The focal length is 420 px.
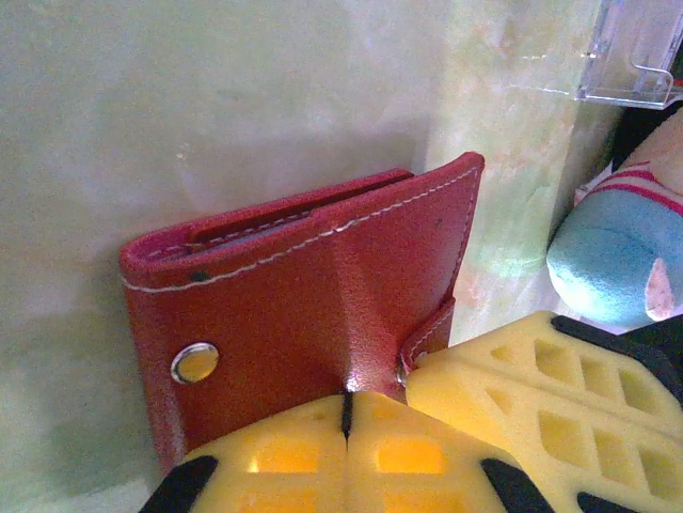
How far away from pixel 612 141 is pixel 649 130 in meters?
0.020

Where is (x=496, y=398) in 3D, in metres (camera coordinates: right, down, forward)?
(0.034, 0.031, 0.090)

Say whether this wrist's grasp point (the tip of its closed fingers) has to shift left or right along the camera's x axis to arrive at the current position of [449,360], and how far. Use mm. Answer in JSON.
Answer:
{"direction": "right", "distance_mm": 23}

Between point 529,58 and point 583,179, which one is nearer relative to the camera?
point 529,58

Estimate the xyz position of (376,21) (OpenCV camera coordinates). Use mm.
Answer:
(6, -42, 74)

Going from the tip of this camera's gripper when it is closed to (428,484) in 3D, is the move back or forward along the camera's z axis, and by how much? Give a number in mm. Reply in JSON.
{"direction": "back", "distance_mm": 38}

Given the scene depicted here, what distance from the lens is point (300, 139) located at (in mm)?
72

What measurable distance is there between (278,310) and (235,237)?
13 mm

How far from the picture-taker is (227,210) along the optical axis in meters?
0.066

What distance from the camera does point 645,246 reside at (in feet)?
0.644

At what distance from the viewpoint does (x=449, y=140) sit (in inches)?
4.35

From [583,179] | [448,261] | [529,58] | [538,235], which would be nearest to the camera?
[448,261]

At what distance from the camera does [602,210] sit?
0.698ft

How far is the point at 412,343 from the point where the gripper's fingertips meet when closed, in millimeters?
18

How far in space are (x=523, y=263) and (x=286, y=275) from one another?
0.606ft

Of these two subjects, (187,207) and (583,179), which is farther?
(583,179)

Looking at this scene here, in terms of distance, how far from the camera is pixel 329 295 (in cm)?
7.2

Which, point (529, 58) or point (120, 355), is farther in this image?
point (529, 58)

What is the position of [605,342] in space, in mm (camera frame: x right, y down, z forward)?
(69, 22, 108)

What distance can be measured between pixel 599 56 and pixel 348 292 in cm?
17.5

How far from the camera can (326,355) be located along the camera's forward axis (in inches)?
3.07

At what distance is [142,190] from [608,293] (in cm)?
22.0

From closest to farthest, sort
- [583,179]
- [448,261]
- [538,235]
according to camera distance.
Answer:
1. [448,261]
2. [538,235]
3. [583,179]

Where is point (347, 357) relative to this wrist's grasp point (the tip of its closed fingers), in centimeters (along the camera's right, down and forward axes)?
(0.0, -1.0, -1.2)

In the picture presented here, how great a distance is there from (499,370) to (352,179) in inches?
2.12

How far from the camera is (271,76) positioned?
6.3 cm

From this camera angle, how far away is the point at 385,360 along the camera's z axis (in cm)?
9.4
